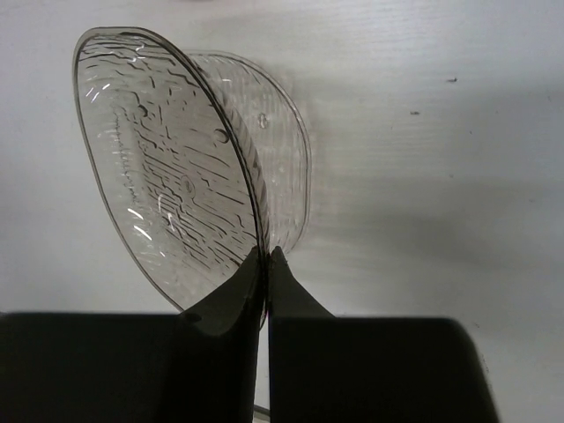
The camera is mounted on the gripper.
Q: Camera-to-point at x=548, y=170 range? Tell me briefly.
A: Its depth is about 16.2 centimeters.
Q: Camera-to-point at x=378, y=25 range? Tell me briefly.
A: Its depth is about 16.4 centimeters.
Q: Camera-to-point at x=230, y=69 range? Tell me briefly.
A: Its depth is about 20.5 centimeters.
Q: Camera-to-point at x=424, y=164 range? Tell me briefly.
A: Its depth is about 18.4 centimeters.
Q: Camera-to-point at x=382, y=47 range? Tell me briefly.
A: Its depth is about 16.8 centimeters.
